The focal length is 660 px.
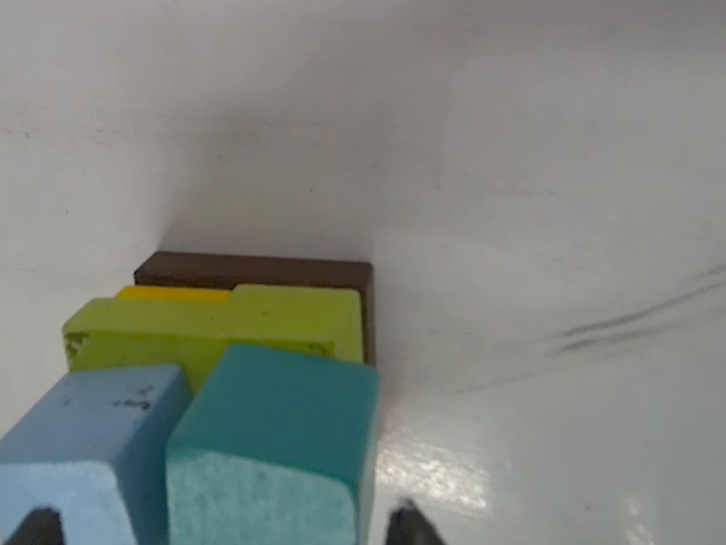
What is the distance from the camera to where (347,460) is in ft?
0.342

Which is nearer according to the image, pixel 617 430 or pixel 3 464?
pixel 3 464

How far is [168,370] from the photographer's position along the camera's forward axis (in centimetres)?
12.8

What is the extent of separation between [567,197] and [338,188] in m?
0.050

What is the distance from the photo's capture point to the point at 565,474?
0.181 m

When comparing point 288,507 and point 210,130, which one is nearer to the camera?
point 288,507

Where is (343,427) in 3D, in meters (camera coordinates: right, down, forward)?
(-0.004, 0.022, 0.110)

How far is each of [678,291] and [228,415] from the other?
4.06 inches

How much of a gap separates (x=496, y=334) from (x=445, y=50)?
6.5 centimetres

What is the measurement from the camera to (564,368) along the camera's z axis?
17.1 cm

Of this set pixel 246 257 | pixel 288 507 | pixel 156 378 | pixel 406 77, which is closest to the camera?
pixel 288 507

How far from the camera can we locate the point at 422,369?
0.176m

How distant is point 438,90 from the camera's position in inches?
5.89

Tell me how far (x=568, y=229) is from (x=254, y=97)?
76 millimetres

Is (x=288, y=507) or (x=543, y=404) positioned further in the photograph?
(x=543, y=404)

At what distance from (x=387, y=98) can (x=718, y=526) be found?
11.9 cm

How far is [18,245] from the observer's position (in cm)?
18.1

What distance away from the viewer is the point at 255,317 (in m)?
0.138

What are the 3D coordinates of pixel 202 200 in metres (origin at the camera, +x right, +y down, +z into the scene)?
(-0.043, -0.018, 0.167)

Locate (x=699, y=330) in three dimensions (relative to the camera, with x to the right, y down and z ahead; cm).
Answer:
(6.9, 1.0, 16.3)

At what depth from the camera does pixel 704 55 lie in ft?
0.465

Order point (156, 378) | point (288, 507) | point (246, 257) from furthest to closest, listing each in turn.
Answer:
1. point (246, 257)
2. point (156, 378)
3. point (288, 507)

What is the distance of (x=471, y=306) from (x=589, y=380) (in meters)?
0.030
